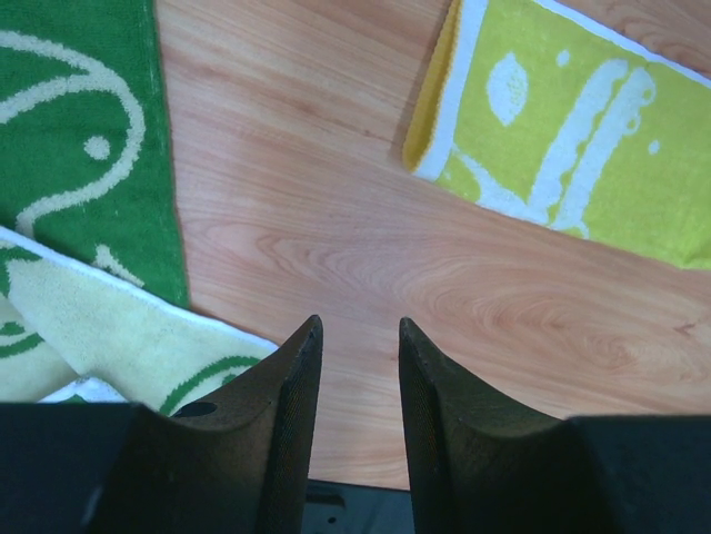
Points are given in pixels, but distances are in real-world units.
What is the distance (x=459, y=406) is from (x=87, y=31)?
238 millimetres

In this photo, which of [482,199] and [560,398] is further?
[560,398]

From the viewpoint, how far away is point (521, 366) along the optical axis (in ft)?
1.133

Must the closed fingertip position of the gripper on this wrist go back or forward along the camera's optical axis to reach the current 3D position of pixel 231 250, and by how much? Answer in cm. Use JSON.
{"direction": "forward", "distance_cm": 11.1}

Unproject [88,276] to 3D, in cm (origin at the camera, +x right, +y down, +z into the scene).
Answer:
(-14.8, 0.3, 23.2)

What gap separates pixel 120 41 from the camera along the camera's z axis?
207mm

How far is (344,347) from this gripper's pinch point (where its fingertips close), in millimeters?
155

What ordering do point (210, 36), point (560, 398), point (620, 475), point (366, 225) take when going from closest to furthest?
point (620, 475), point (210, 36), point (366, 225), point (560, 398)

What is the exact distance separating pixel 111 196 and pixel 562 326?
325mm

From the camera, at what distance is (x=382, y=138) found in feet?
0.855

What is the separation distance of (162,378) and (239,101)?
0.169 m

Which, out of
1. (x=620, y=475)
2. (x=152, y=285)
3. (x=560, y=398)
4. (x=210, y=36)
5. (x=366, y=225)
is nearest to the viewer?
(x=620, y=475)

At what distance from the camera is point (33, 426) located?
0.032 meters

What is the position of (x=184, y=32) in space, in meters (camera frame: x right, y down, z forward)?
(-0.091, -0.121, 0.219)

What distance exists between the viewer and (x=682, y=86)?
11.57 inches

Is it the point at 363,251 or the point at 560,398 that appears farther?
the point at 560,398

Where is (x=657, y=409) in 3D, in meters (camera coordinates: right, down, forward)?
(0.277, 0.132, 0.404)

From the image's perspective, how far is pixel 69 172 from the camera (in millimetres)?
219

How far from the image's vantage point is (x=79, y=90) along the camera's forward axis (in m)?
0.210

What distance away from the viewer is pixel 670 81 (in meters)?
0.291

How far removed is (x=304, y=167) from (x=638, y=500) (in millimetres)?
244

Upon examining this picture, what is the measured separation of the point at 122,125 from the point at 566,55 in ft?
0.852

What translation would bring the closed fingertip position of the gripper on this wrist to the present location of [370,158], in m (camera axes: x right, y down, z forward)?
(0.006, -0.088, 0.114)

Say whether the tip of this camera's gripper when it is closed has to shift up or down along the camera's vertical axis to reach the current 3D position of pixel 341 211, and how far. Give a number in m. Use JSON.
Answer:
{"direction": "up", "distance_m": 0.056}

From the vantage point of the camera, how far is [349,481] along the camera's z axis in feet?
1.114

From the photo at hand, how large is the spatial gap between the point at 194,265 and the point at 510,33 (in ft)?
0.758
